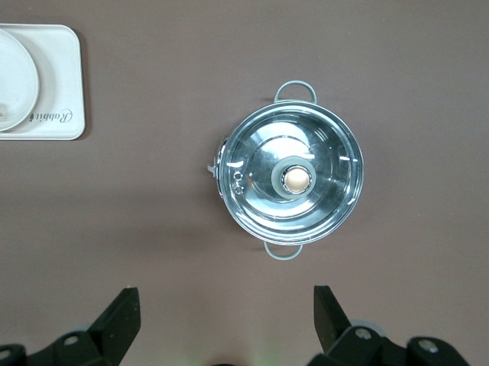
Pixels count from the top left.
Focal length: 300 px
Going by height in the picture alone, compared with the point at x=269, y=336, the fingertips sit higher.
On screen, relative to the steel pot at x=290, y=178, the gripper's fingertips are lower.
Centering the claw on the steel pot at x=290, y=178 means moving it 79mm to the right and 36mm up.
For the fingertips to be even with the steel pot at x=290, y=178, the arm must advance 278mm.
